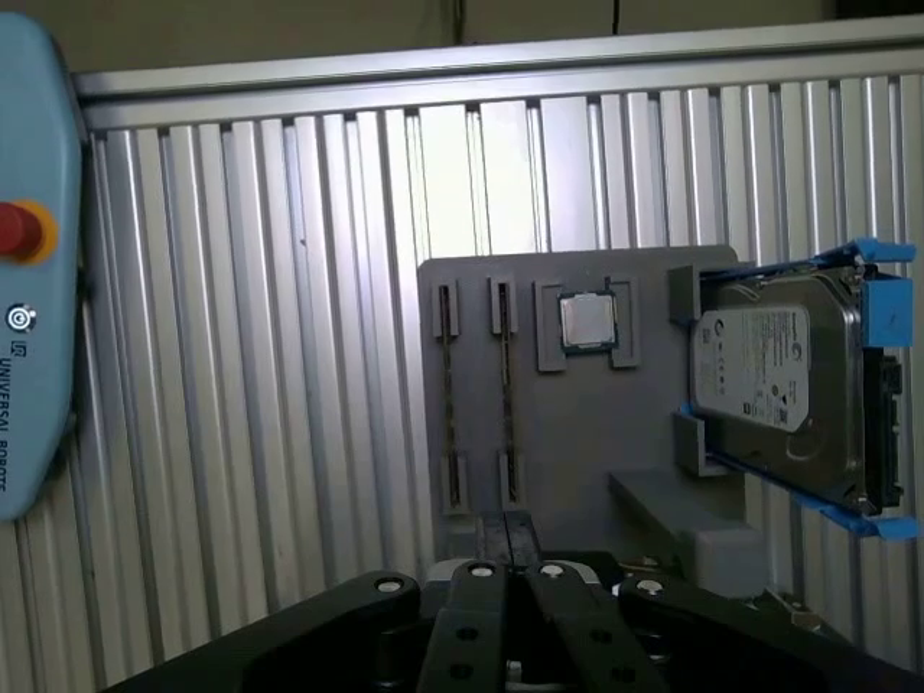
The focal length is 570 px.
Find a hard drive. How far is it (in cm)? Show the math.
Position in the image: (794, 389)
Edge pixels: (793, 489), (801, 265)
Apparent size = √((801 − 793)² + (489 − 265)²) = 224 px
Physical size ≈ 10.4 cm
Distance from the camera = focal length × physical size / apparent size = 570 × 10.4 / 224 = 26.5 cm
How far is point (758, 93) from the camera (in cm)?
36.7
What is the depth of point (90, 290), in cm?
36.5
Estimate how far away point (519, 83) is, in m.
0.36
